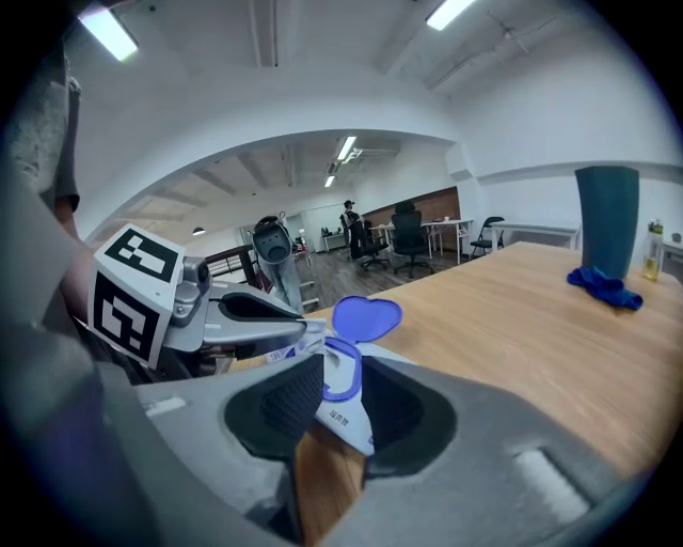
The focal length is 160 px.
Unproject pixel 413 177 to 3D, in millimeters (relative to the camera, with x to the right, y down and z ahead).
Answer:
(1698, -2363, 3449)

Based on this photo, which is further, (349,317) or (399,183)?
(399,183)

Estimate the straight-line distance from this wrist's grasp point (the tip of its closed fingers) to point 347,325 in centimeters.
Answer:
11.3

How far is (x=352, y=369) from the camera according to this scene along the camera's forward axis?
0.153m

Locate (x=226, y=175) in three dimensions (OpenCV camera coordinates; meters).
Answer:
(-3.500, -2.917, 3.721)

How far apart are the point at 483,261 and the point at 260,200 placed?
20.762 ft

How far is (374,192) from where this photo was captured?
205.07 inches

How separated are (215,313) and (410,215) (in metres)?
2.845

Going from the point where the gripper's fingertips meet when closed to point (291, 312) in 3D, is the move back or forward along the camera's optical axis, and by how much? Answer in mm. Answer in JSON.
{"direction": "forward", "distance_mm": 72}

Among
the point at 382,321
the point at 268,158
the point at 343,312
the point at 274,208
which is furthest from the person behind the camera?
the point at 274,208

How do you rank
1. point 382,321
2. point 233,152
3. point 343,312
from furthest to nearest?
point 233,152
point 343,312
point 382,321

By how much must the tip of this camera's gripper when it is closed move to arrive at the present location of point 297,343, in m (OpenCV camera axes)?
(-0.045, 0.024, 0.060)

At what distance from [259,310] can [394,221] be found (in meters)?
2.773

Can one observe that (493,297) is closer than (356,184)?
Yes

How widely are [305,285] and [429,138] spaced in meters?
3.300

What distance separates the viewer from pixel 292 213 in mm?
5432

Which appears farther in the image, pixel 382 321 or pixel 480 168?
pixel 480 168

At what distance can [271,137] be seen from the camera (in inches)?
53.65

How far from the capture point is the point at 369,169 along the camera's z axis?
496.1 centimetres

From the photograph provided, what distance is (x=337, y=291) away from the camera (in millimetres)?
2481

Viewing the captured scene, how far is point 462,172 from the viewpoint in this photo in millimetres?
2096

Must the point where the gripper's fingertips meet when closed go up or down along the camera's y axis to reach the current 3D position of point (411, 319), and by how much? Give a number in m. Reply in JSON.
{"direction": "down", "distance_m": 0.029}

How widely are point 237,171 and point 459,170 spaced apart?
17.960ft

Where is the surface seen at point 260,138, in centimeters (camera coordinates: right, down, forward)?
(-91.4, -148.2, 133.6)

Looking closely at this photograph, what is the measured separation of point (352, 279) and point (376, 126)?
234.4 cm

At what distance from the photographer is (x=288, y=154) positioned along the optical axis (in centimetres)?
346.8

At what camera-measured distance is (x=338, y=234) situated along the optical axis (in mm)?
5586
